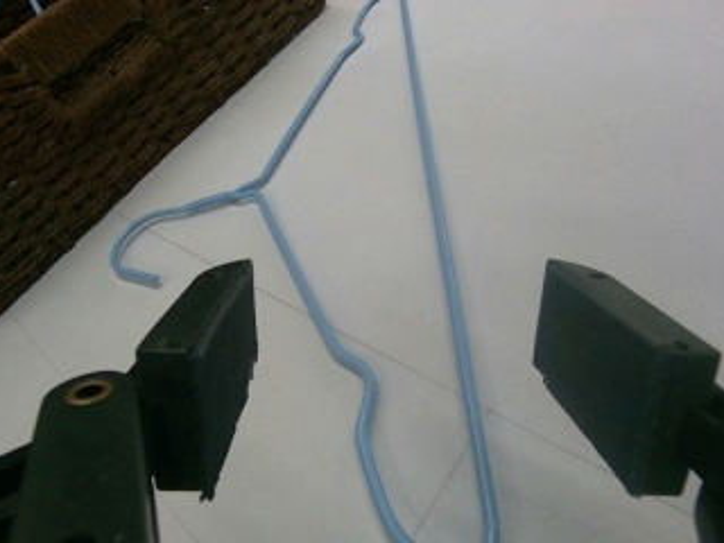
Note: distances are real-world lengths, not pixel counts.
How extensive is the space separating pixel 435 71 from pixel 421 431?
0.714 ft

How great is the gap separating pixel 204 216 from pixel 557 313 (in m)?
0.239

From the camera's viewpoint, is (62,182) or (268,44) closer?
(62,182)

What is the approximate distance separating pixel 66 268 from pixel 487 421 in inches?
11.17

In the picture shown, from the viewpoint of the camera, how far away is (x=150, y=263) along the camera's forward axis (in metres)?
0.284

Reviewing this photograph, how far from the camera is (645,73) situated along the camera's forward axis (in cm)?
23.0

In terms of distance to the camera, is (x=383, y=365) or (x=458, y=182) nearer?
(x=383, y=365)

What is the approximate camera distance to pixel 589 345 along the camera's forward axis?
87 millimetres

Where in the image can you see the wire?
(444, 261)

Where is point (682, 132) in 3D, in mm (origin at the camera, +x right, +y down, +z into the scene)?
(130, -57, 201)

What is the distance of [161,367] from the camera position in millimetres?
70

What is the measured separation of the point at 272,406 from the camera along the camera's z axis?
19.3cm

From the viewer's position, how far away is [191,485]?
75 millimetres

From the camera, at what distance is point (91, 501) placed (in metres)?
0.050

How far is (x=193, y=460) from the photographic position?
0.074 meters

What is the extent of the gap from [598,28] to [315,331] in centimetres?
22.0

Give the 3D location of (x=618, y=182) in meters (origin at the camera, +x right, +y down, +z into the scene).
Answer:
(0.102, -0.036, 0.198)

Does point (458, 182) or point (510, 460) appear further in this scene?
point (458, 182)
